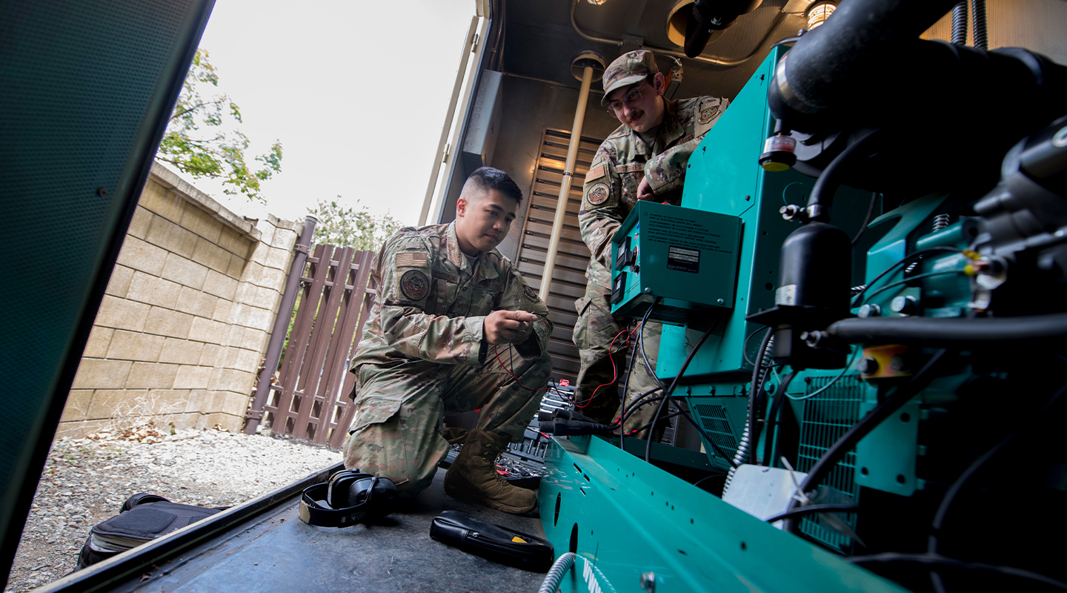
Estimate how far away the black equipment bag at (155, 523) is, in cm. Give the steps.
Edge pixels: (75, 569), (229, 506)
True span ≈ 43.8 cm
Span in the image = sqrt((229 - 75)^2 + (569 - 506)^2) = 166 px
Focal length ≈ 450 px
Depth = focal length * true span / span in the image = 450 * 43.8 / 166 = 118.7 cm
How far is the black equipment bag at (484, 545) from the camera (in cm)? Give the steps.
Edge pixels: (431, 521), (553, 560)
True span ≈ 36.3 cm
Span in the image = sqrt((553 - 431)^2 + (560 - 521)^2) = 128 px
Depth = focal length * true span / span in the image = 450 * 36.3 / 128 = 127.6 cm
